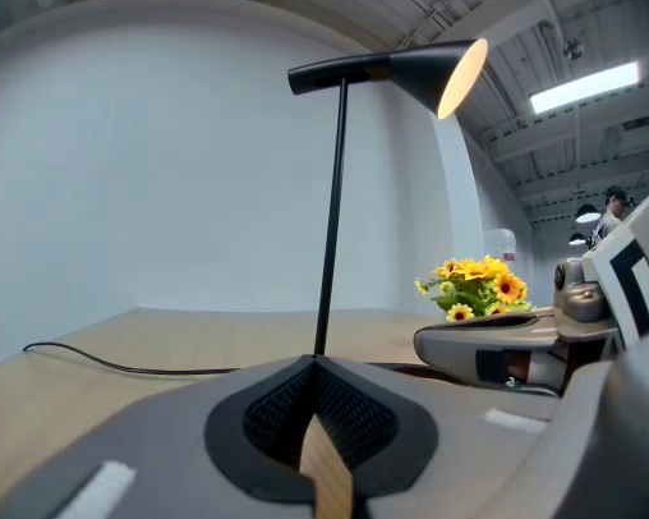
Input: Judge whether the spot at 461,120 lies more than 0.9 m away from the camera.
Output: Yep
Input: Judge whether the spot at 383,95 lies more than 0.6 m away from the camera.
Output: Yep
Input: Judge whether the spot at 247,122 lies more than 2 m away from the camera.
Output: Nope
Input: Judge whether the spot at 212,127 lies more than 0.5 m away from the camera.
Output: Yep
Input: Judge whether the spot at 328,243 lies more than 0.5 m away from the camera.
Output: Nope
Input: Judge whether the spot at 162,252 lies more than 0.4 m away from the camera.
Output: Yep
